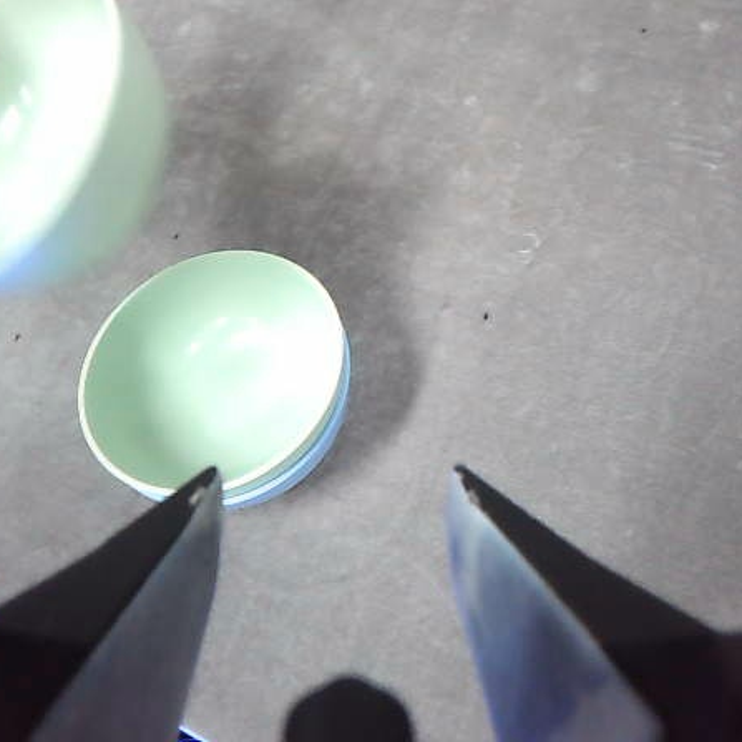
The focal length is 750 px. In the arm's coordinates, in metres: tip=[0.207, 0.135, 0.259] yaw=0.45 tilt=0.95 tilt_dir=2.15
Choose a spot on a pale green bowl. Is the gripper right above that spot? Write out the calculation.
Pale green bowl: at (27, 168)
Going straight down, the gripper lands at: (430, 692)
Offset right in the picture ≈ -0.167 m
Offset up in the picture ≈ 0.209 m
Picture right, in the arm's axes = (cos(yaw), sin(yaw)) = (cos(0.45), sin(0.45)) = (0.900, 0.435)
Picture up, in the arm's axes = (-sin(yaw), cos(yaw)) = (-0.435, 0.900)
Move = offset right × picture right + offset up × picture up = -0.167 × (0.900, 0.435) + 0.209 × (-0.435, 0.900) = (-0.241, 0.115) m
Target = tip + move = (0.207, 0.135) + (-0.241, 0.115) = (-0.034, 0.250) m
Distance to move = √((-0.241)² + 0.115²) = 0.267 m
Lined up (within 0.02 m)? 0.267 ≥ 0.02, so no
